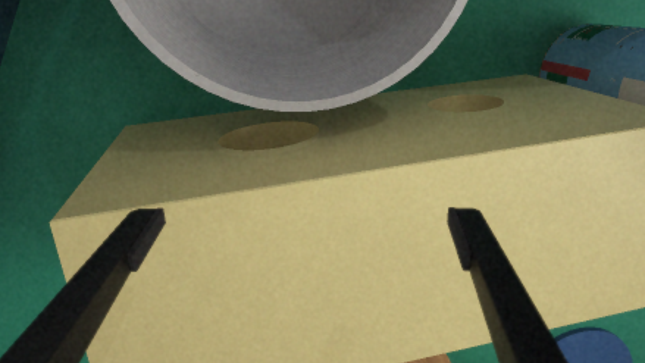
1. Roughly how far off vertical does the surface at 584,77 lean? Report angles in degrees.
0°.
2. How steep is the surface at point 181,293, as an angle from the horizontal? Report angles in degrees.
0°.
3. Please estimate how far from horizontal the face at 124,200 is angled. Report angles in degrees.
90°.
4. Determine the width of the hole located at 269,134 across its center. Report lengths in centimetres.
4.0 cm.
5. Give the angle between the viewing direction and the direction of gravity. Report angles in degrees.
22°.
